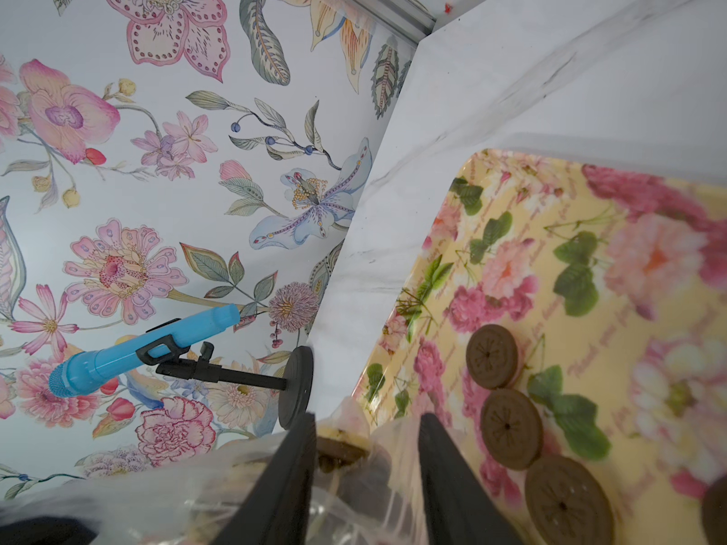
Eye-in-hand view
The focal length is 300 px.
Is the yellow floral tray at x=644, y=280 still farther away than 0.05 m along the line the tool tip is pointing?
no
Relative to the gripper's current aim, how far over and up or down is the brown round cookie at x=565, y=498? Answer in a sentence.
Move the gripper 0.071 m to the right and 0.032 m down.
My fingers vs the yellow floral tray: how far apart, left to right? Answer in a sentence.
I'd say 0.101 m to the right.
How far from the camera would you say the brown round cookie at x=565, y=498 is? Tell me briefly.
Roughly 0.109 m from the viewpoint.
